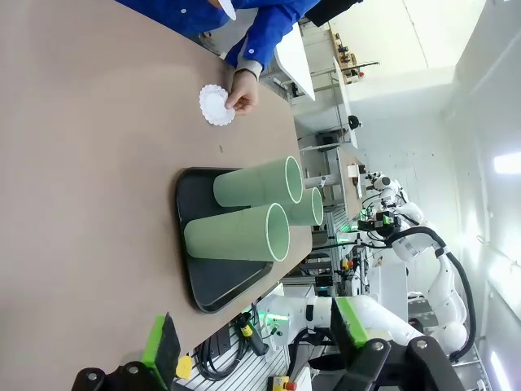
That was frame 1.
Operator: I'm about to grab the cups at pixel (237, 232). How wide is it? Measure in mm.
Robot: 73 millimeters, roughly.
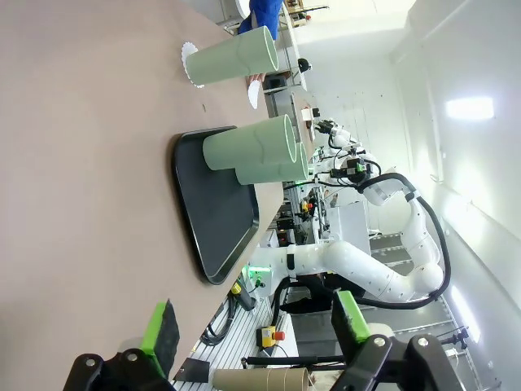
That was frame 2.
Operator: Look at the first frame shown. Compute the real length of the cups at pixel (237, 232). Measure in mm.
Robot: I'd say 170 millimeters.
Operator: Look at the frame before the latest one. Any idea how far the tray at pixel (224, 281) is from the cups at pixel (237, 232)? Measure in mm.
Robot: My estimate is 191 millimeters.
